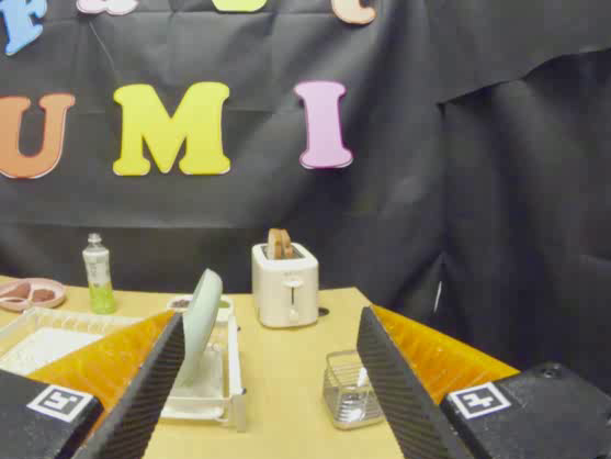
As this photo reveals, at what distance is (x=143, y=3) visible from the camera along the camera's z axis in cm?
83.5

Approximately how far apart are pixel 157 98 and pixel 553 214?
114.4cm

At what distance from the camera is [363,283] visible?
118.5 cm

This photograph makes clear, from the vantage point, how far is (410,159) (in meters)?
1.144

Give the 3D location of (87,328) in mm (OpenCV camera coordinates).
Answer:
(-429, 253, 593)

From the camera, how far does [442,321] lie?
3.884ft

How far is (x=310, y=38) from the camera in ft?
3.314

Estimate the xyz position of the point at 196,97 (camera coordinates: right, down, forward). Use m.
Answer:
(-0.327, -0.453, 0.963)

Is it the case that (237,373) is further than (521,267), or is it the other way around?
(521,267)

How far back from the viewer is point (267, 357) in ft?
1.982

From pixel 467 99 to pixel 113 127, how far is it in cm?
110.4

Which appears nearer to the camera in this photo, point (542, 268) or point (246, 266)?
point (542, 268)

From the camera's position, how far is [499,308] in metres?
0.878

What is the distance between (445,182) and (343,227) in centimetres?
40.6

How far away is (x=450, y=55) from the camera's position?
982 millimetres

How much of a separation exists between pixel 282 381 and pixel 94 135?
3.024 feet

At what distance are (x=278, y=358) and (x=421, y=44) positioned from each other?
4.070ft

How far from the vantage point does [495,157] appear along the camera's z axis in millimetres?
876

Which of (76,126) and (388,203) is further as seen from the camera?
(388,203)

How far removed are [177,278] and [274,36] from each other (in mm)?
942

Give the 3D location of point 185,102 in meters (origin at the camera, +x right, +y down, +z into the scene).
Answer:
(-0.359, -0.431, 0.957)
